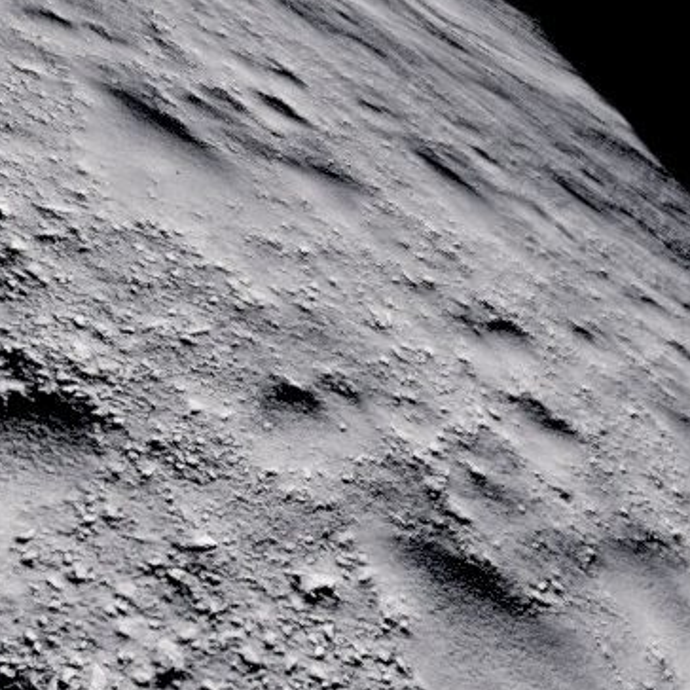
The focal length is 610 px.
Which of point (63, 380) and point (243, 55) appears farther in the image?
point (243, 55)

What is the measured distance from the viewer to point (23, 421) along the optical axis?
2.58 metres

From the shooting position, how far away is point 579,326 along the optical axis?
6585 millimetres

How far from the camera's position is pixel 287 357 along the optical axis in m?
3.73

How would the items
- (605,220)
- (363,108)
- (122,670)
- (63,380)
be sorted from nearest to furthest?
1. (122,670)
2. (63,380)
3. (363,108)
4. (605,220)

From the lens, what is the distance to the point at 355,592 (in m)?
2.88

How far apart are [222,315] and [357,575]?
1677 mm

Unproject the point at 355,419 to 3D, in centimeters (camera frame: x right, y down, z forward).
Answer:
(7, 44, 368)

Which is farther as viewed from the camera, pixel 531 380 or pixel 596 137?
pixel 596 137

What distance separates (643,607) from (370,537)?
2.04 metres

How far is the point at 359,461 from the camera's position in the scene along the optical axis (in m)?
3.46

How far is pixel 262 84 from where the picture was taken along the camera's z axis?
6.59 m

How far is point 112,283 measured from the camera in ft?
11.1

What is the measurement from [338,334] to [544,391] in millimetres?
2070

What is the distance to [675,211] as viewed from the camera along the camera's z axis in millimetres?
14130

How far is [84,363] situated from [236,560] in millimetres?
1183

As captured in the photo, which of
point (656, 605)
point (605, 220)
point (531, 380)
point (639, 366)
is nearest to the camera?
point (656, 605)

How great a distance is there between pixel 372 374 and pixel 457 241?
2901 mm

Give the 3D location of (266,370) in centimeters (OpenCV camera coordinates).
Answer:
(-46, 14, 356)

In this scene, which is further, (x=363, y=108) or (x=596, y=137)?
(x=596, y=137)

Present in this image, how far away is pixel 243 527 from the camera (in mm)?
2798

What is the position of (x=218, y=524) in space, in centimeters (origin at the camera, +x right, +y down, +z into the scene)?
(-56, 79, 275)

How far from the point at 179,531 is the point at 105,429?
1.89 ft
